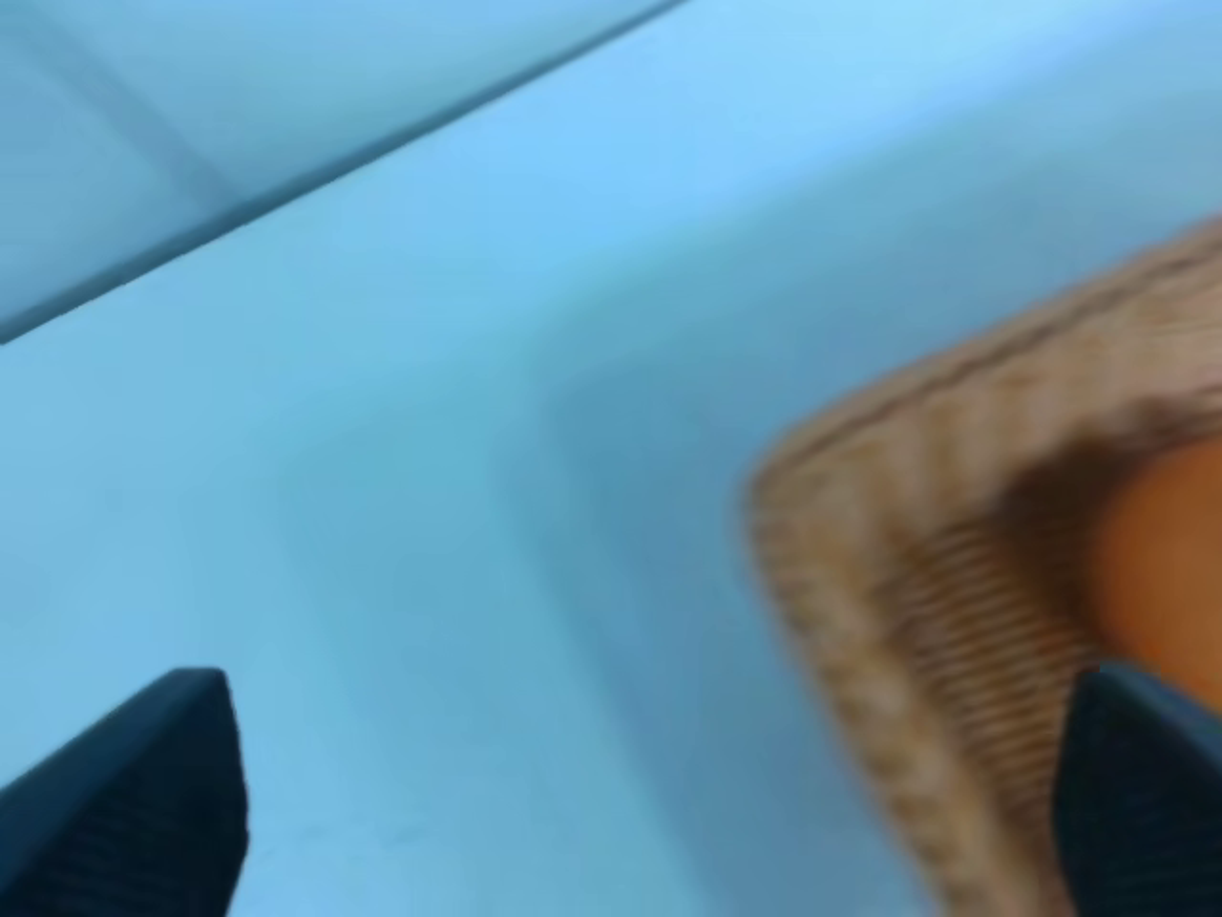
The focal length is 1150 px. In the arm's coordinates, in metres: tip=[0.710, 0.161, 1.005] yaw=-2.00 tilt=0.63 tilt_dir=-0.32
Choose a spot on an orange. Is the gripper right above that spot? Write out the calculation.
Orange: at (1163, 575)
Spot straight below the gripper: (694, 737)
Offset right in the picture ≈ 0.134 m
Offset up in the picture ≈ 0.044 m
Picture right, in the arm's axes = (cos(yaw), sin(yaw)) = (cos(-2.00), sin(-2.00)) = (-0.416, -0.909)
Picture up, in the arm's axes = (-sin(yaw), cos(yaw)) = (0.909, -0.416)
Move = offset right × picture right + offset up × picture up = 0.134 × (-0.416, -0.909) + 0.044 × (0.909, -0.416) = (-0.016, -0.140) m
Target = tip + move = (0.710, 0.161) + (-0.016, -0.140) = (0.694, 0.021) m
Distance to move = √((-0.016)² + (-0.140)²) = 0.141 m
Lined up (within 0.02 m)? 0.141 ≥ 0.02, so no
